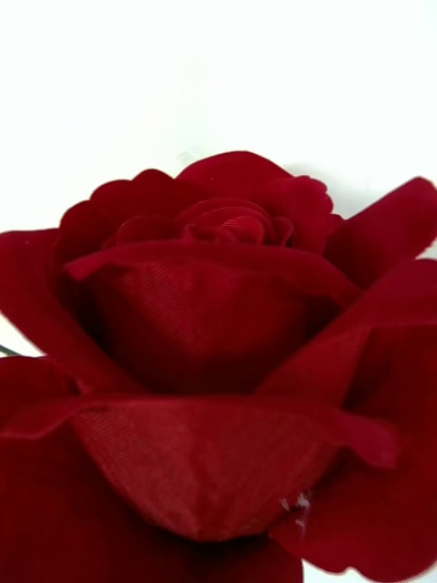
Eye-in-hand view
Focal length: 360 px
### How far into the scene is pixel 386,136, counting from the camera? (in cm)
Around 9.5cm

### I'd like the distance from the camera to pixel 226,90. (in cm)
Around 10.0cm

### How far does the camera sit from pixel 87,90? (in cm)
Around 10.9cm

### How far from the camera would you say pixel 285,41 is? (in cm)
Around 9.3cm

